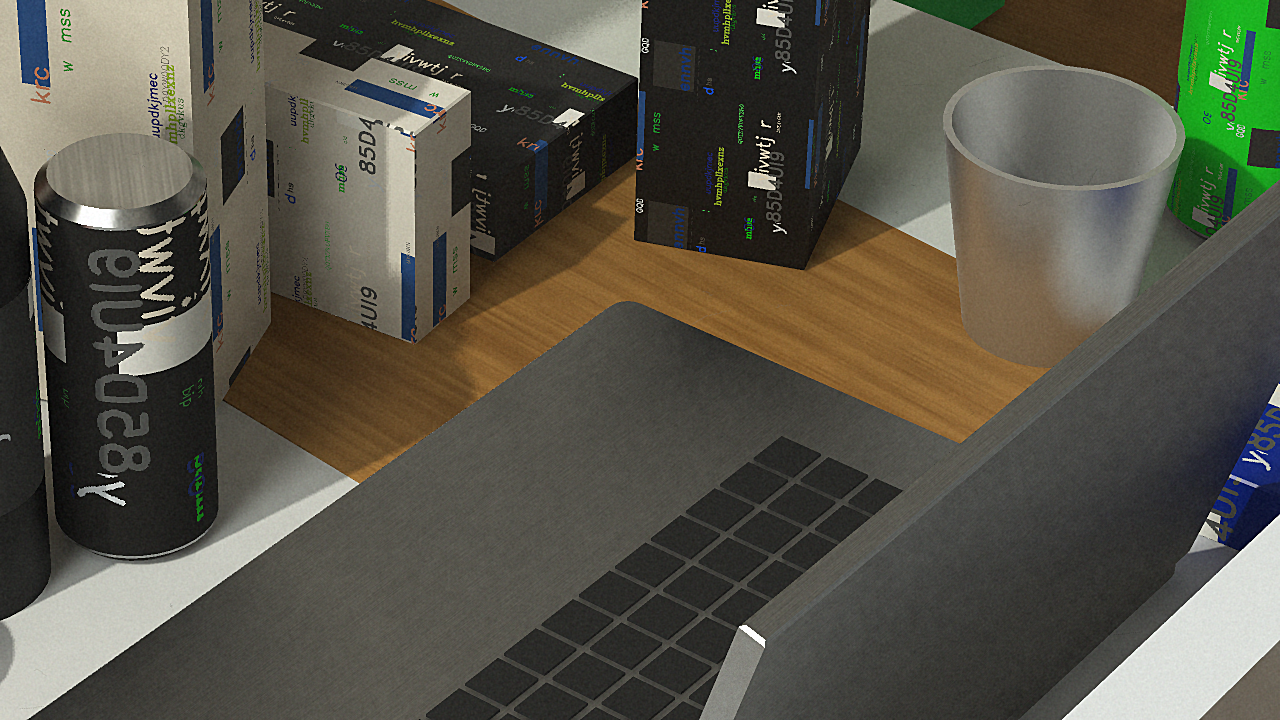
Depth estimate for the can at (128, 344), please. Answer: About 1.25 meters.
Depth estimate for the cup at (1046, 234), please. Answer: About 1.36 meters.
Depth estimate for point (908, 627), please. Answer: About 1.05 meters.
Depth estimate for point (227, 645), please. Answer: About 1.24 meters.
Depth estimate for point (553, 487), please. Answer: About 1.32 meters.
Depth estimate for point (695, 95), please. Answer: About 1.42 meters.
